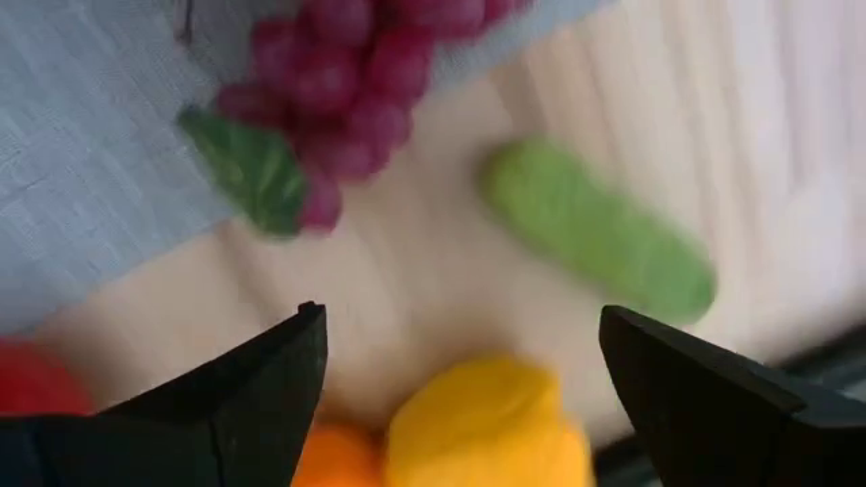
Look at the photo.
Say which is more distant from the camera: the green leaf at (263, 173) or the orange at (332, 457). the orange
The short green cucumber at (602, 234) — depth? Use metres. 0.166 m
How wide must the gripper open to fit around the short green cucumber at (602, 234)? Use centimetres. 3.6 cm
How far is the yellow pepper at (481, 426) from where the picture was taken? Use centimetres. 15.8 cm
